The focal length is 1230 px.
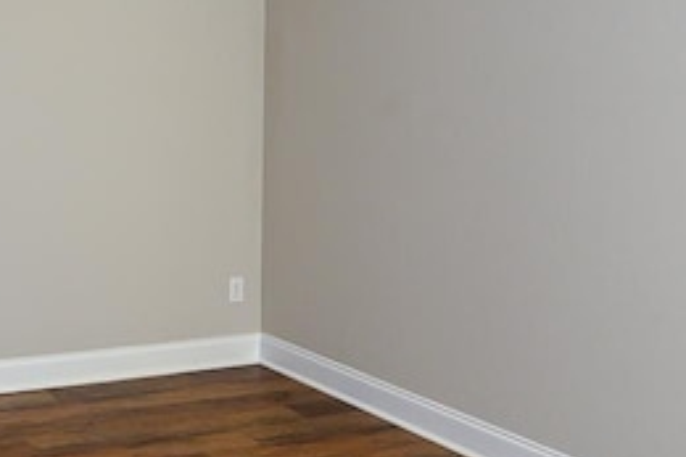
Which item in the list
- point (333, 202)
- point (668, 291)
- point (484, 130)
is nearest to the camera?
point (668, 291)

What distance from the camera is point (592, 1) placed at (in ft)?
13.1

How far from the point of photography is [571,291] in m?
4.11

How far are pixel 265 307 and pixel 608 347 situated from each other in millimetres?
2199

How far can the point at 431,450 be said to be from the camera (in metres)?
4.58

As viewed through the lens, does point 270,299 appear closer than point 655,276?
No

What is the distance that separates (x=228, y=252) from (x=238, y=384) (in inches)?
25.9

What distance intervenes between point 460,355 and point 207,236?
5.14ft

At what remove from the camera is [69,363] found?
17.4ft

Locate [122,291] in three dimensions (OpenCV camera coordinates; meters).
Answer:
(-0.99, 0.29, 5.45)

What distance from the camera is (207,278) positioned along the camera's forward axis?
5693 mm

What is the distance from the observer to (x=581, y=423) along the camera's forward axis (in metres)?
4.09

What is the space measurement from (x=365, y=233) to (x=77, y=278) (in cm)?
129

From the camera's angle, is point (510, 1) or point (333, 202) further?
point (333, 202)

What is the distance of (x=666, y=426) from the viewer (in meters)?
3.81

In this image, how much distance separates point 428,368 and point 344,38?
55.8 inches

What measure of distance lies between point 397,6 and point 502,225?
1025 millimetres

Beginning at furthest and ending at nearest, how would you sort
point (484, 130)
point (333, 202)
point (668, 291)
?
point (333, 202)
point (484, 130)
point (668, 291)

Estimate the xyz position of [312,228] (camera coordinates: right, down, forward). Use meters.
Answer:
(-0.14, 0.00, 5.45)

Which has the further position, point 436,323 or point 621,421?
point 436,323

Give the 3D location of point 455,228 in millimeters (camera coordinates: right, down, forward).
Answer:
(399, 0, 4593)

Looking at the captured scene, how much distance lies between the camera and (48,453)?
432cm

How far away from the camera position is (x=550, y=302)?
13.8ft
